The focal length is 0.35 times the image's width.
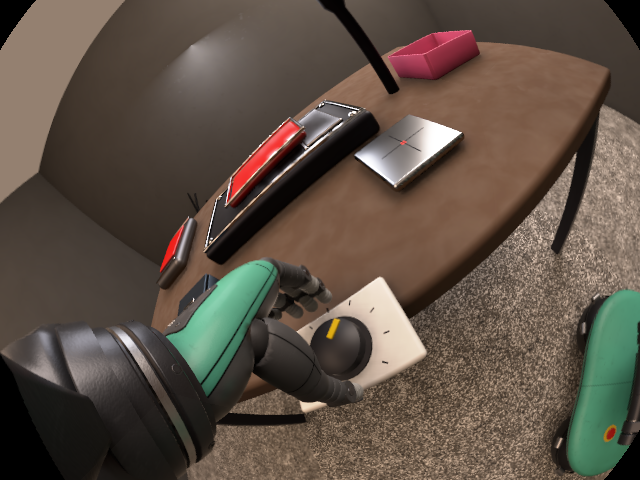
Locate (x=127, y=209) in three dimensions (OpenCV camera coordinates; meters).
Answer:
(-2.104, -0.333, 1.801)

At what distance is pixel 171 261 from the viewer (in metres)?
0.617

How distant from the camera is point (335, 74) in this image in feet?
5.432

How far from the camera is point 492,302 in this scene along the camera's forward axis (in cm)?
67.5

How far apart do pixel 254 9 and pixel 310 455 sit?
299.2 centimetres

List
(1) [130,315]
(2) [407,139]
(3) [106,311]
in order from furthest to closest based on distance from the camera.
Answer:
(1) [130,315], (3) [106,311], (2) [407,139]

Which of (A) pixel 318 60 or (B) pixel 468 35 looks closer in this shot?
(B) pixel 468 35

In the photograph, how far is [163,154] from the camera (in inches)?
64.84

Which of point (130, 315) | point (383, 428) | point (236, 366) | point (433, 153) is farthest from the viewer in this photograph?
point (130, 315)

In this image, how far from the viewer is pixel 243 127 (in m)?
1.761

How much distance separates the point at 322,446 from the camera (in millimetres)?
717

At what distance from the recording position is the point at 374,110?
441 mm

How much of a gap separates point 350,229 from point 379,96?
0.412 metres

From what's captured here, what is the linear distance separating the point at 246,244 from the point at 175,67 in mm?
1971

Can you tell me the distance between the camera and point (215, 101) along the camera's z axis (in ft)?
5.036

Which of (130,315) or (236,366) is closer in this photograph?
(236,366)

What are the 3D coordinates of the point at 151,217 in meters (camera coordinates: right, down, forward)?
(-1.843, -0.246, 1.964)

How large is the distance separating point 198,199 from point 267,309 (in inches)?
91.73

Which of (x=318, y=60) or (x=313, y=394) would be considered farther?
(x=318, y=60)

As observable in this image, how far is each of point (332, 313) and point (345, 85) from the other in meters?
0.833

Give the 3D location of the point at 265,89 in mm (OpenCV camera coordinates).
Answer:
(-472, -1304, 1602)

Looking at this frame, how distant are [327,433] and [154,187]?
8.030 ft

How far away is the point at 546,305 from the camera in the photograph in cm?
50.9
